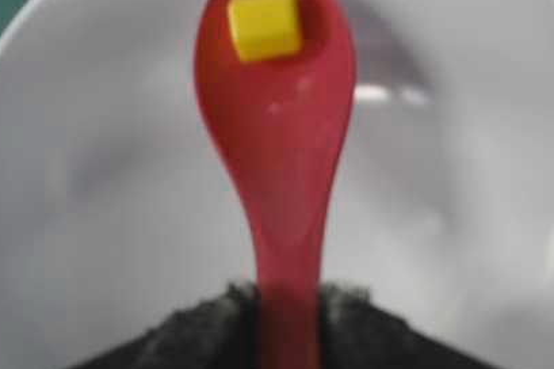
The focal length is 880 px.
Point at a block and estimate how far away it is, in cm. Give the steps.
Location: (264, 12)
Edge pixels: (231, 28), (297, 17)
Size in pixels = sqrt((297 - 231)**2 + (28 - 17)**2) = 67 px
True size ~ 1.4 cm
Distance from the camera = focal length * true size / size in pixels = 880 * 1.4 / 67 = 18.4 cm
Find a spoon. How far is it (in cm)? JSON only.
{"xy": [275, 114], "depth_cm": 17.9}
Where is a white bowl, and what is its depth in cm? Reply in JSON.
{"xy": [489, 215], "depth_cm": 22.6}
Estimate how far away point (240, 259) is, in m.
0.25
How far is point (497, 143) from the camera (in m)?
0.22
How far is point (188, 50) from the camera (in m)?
0.23
